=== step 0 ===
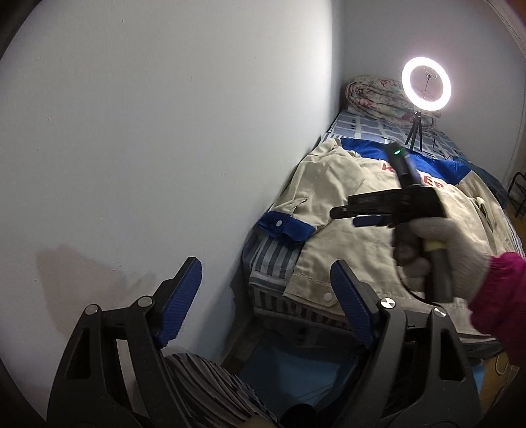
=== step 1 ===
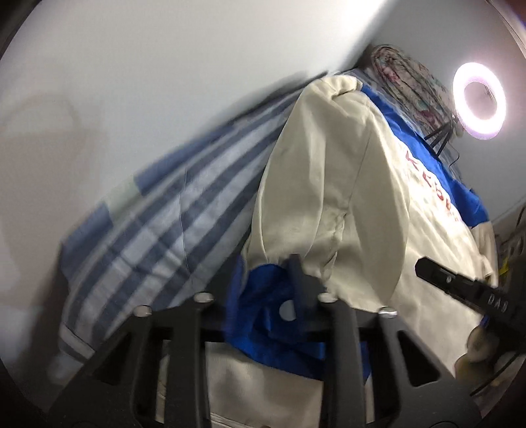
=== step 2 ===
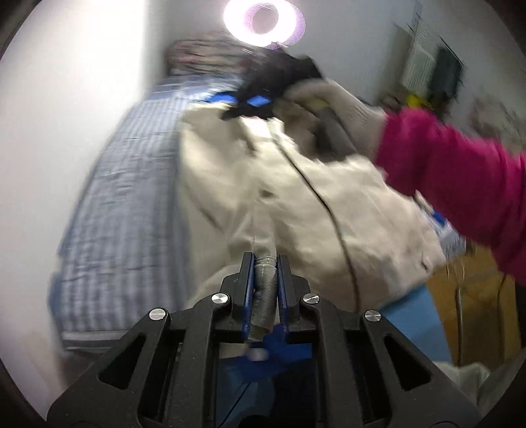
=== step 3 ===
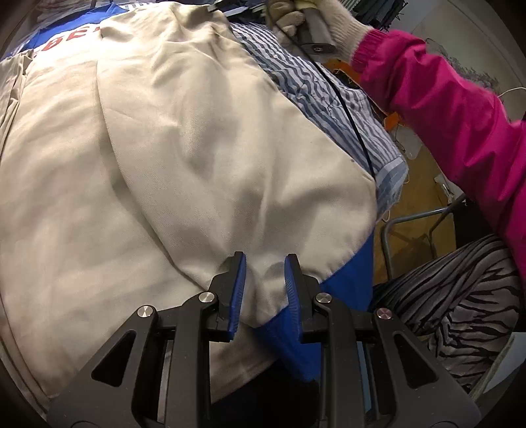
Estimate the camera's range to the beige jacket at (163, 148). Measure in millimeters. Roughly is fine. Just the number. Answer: 111
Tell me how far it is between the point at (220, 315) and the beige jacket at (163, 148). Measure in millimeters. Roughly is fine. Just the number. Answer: 99
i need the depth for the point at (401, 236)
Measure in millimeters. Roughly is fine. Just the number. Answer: 891
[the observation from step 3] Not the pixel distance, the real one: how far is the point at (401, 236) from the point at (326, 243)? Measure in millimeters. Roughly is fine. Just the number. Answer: 1022
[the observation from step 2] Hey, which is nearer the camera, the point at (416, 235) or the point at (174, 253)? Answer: point at (174, 253)
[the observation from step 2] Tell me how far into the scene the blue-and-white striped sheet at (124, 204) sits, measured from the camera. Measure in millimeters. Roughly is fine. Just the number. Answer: 271
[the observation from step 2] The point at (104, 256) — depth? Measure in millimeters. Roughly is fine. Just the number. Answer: 209
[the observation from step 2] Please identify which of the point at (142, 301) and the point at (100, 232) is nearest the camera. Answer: point at (142, 301)
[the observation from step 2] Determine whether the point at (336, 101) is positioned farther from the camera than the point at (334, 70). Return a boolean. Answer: False
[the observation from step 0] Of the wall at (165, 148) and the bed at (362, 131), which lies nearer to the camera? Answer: wall
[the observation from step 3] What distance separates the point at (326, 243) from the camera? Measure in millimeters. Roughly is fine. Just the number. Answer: 147
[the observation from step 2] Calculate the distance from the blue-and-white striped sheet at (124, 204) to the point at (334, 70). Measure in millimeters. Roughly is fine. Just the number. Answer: 2298
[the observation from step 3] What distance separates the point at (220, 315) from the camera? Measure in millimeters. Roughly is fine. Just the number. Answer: 69
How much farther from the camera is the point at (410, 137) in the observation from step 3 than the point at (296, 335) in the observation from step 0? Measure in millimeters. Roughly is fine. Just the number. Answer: 1357
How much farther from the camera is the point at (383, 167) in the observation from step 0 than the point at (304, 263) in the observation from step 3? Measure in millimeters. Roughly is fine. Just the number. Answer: 453
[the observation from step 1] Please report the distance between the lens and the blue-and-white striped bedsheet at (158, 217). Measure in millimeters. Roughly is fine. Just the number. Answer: 119
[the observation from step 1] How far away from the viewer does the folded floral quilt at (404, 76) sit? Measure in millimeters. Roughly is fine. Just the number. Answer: 724
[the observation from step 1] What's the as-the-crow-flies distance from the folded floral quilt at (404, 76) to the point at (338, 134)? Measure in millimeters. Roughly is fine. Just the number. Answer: 1091
